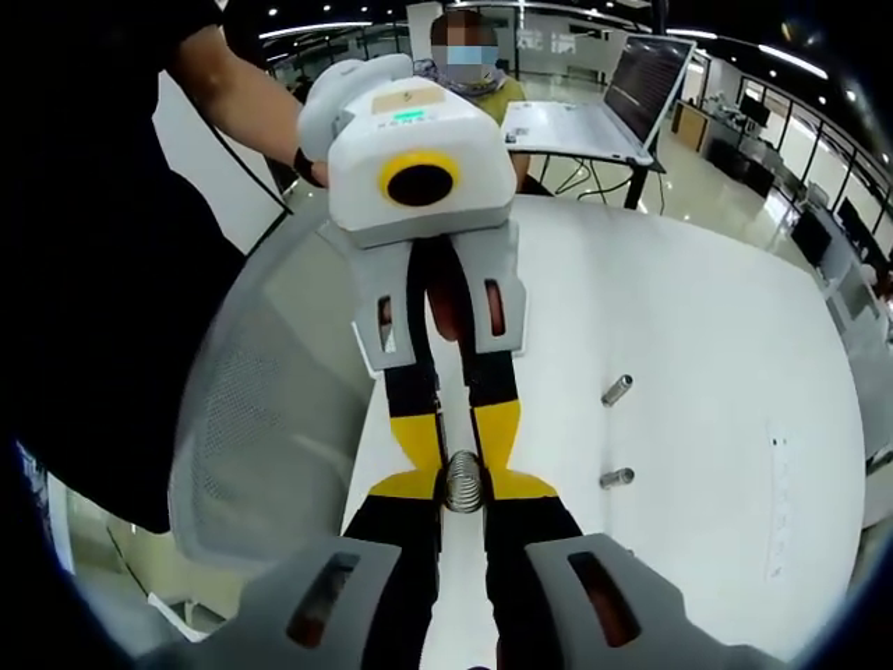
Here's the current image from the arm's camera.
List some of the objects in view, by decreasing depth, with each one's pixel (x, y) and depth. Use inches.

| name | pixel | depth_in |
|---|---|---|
| gray mesh chair | [278, 391] | 11.0 |
| small metal cylinder | [624, 383] | 9.9 |
| small metal cylinder | [625, 475] | 8.1 |

